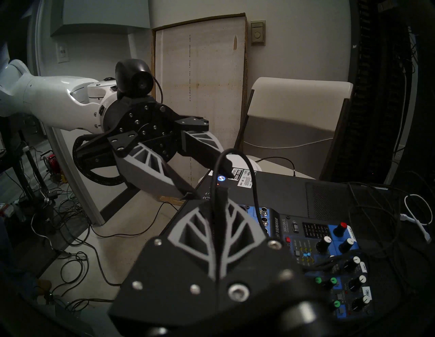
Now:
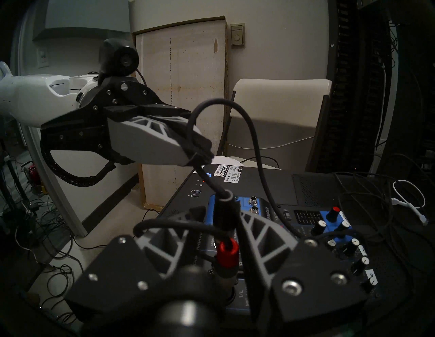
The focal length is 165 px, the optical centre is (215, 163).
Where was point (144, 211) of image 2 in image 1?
[160, 203]
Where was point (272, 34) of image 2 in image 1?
[293, 32]
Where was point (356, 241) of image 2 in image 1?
[357, 259]
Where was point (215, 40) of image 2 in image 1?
[235, 37]
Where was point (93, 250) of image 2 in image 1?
[110, 238]
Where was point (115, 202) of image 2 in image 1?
[133, 193]
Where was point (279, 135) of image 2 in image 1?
[296, 135]
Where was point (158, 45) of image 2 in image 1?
[177, 42]
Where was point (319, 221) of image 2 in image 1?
[325, 237]
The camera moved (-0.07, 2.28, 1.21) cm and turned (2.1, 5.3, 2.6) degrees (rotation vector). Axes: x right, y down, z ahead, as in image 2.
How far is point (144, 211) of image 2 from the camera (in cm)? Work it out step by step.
In image 1: (160, 203)
Lens distortion: small
Corrected for the turn = (160, 203) rotated by (-2.1, -5.3, -2.6) degrees = (144, 214)
Shift in y = 214 - 211 = 3 px, too small to triangulate
Depth by eye: about 120.1 cm
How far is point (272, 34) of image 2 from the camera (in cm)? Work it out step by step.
In image 1: (293, 32)
Lens distortion: too large to triangulate
Depth by eye: about 85.3 cm
